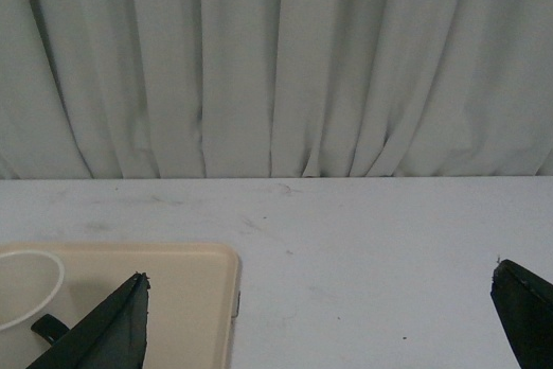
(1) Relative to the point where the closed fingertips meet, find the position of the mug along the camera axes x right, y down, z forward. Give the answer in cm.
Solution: (-18.1, 8.1, 19.2)
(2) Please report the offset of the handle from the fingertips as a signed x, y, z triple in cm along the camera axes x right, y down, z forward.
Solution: (-16.4, 8.1, 19.7)
